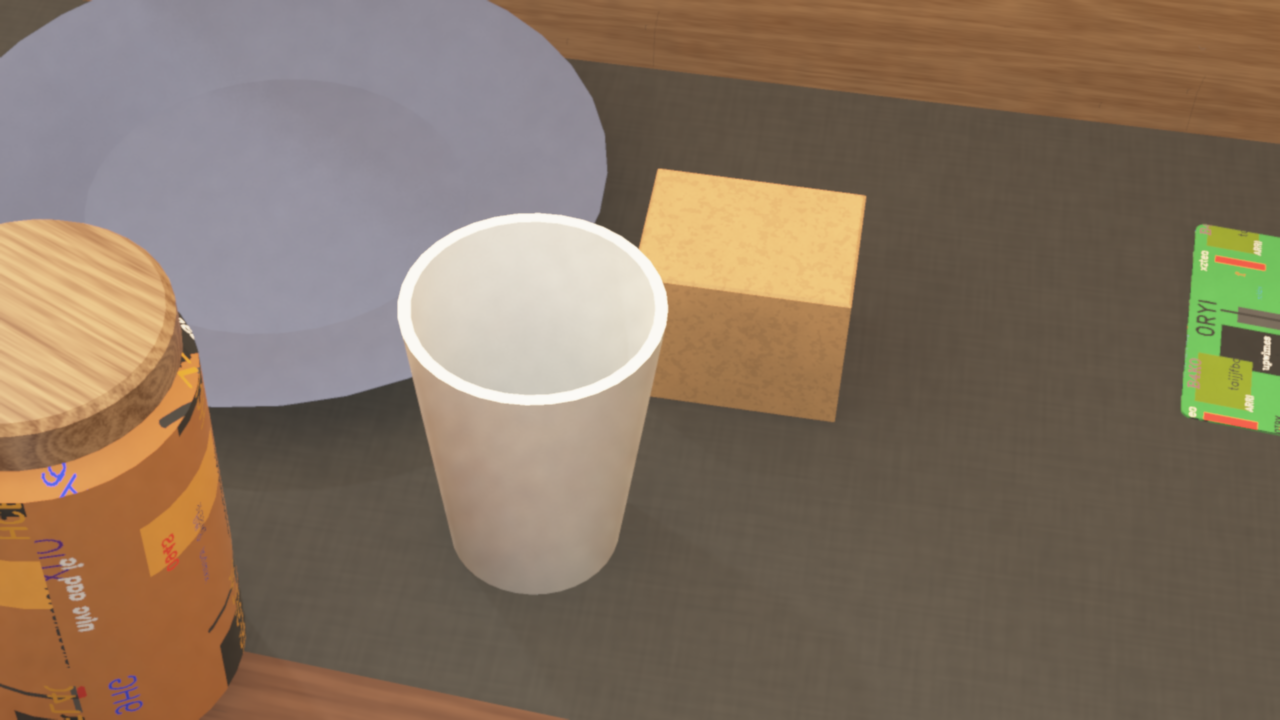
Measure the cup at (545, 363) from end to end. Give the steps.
Physical size ~ 10.1 cm
Edge pixels: (509, 215), (596, 572)
Size in the image = sqrt((596 - 509)**2 + (572 - 215)**2) = 367 px
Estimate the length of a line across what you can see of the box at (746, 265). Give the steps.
Physical size ~ 6.6 cm
Edge pixels: (728, 406), (757, 182)
Size in the image = sqrt((757 - 728)**2 + (406 - 182)**2) = 226 px
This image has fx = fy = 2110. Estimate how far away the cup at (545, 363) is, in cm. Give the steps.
Depth = focal length * physical size / size in the image = 2110 * 10.1 / 367 = 58.1 cm
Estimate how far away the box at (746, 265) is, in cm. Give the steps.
Depth = focal length * physical size / size in the image = 2110 * 6.6 / 226 = 61.6 cm
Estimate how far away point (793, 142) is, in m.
0.702
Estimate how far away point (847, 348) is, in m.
0.638
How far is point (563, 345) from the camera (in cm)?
56.9
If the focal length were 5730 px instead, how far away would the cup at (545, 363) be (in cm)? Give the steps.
Depth = focal length * physical size / size in the image = 5730 * 10.1 / 367 = 157.7 cm
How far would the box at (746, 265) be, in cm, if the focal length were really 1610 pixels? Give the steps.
Depth = focal length * physical size / size in the image = 1610 * 6.6 / 226 = 47.0 cm
